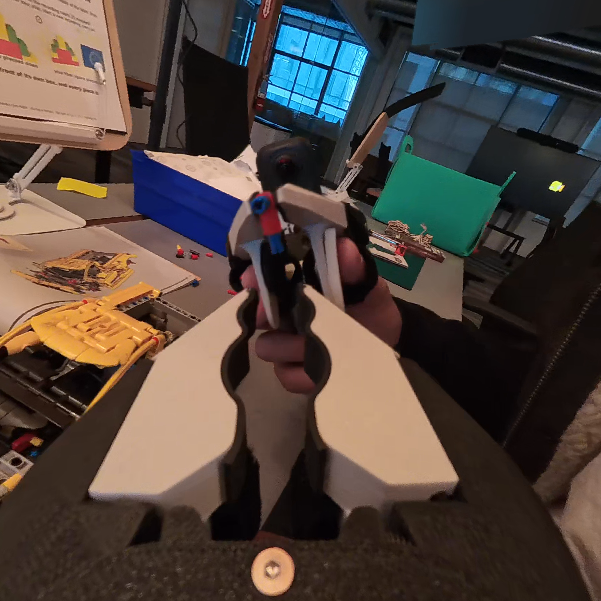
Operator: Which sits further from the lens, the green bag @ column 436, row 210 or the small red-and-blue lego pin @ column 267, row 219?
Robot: green bag
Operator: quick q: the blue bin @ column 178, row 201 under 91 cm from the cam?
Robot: yes
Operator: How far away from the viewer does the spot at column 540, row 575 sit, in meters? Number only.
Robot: 0.053
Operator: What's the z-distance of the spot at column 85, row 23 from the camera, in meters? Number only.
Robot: 0.449
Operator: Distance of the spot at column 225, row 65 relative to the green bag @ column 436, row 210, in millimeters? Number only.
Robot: 1005
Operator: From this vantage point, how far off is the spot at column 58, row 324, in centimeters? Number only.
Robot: 22.7
